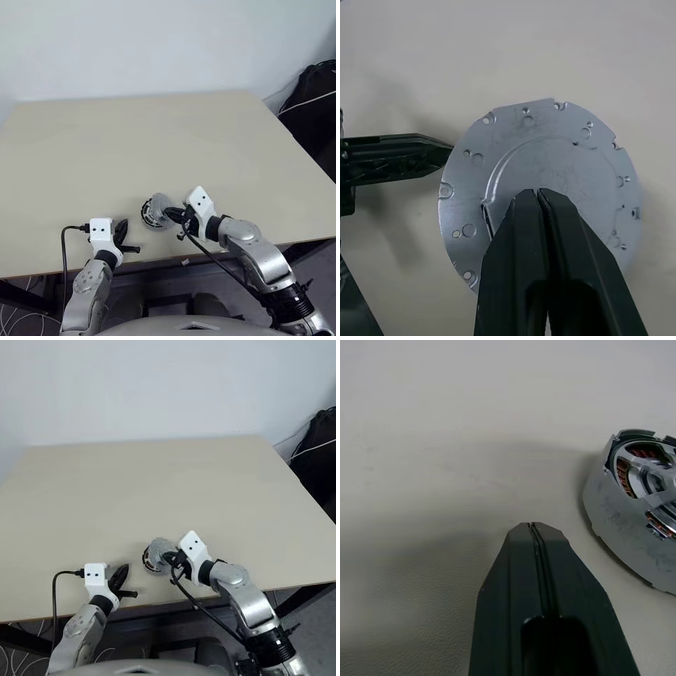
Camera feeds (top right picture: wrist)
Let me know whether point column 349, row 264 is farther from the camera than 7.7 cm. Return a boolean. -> True
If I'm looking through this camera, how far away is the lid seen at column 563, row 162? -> 11.3 cm
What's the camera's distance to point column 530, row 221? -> 7.1 cm
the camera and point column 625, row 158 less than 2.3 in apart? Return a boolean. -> False
